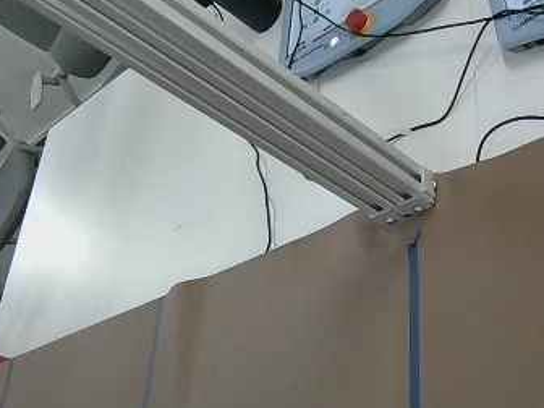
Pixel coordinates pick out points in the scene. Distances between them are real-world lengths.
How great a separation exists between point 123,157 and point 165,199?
0.236 metres

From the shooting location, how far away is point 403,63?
0.949m

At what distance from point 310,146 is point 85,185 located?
3.445 ft

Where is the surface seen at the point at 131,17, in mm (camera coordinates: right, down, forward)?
(-89, -120, 498)

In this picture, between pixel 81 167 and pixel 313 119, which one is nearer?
pixel 313 119

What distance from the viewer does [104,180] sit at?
1.495 meters

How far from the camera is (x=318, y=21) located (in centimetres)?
109.5

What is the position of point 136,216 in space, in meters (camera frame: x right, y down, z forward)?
(-0.235, 0.022, 1.335)

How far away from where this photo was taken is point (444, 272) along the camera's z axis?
621mm

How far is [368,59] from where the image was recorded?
3.326 feet

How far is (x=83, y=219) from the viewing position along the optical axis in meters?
1.498

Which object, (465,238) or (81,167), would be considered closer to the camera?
(465,238)

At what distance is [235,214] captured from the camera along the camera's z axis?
1.102 metres

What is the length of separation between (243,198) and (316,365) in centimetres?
45.1

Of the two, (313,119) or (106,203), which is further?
(106,203)

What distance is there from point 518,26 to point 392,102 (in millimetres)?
201

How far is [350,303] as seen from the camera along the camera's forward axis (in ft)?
2.265

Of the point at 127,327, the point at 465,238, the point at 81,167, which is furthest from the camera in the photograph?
the point at 81,167

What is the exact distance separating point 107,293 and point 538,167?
0.883 m

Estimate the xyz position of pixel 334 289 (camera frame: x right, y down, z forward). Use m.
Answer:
(0.060, 0.082, 0.716)

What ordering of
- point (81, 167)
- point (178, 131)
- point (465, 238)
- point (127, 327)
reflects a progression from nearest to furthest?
point (465, 238), point (127, 327), point (178, 131), point (81, 167)

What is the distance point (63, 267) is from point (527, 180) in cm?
107.4

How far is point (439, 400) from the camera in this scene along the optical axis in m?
0.571
